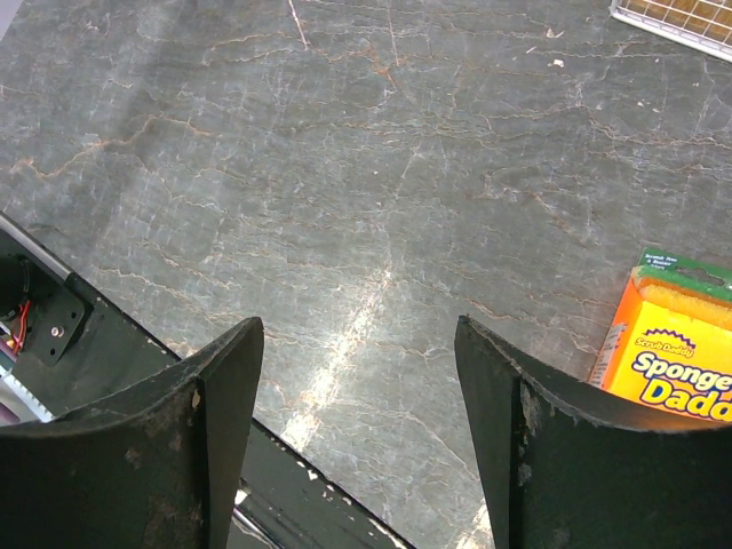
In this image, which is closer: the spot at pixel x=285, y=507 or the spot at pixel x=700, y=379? the spot at pixel x=700, y=379
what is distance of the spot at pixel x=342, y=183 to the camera approximately 14.3in
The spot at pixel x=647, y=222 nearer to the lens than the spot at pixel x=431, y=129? yes
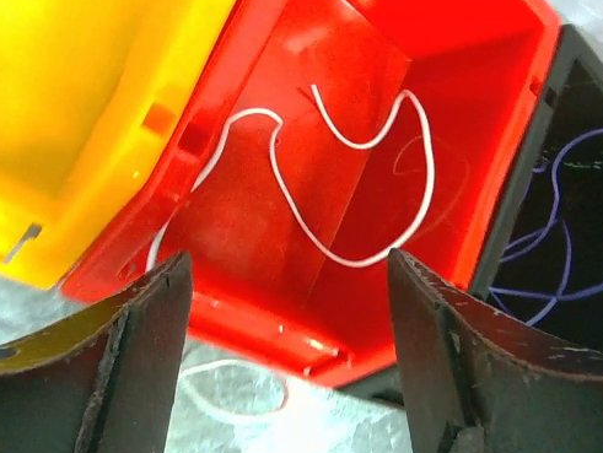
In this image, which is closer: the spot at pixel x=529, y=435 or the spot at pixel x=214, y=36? the spot at pixel x=529, y=435
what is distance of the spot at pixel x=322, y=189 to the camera approximately 9.2in
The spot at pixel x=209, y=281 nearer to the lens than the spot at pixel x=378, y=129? yes
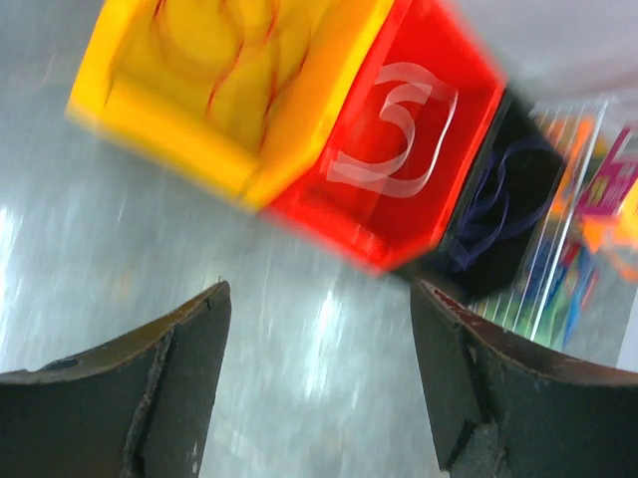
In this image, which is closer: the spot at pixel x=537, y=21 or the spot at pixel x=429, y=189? the spot at pixel x=429, y=189
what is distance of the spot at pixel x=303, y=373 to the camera approximately 13.4in
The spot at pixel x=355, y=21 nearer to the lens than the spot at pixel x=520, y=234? yes
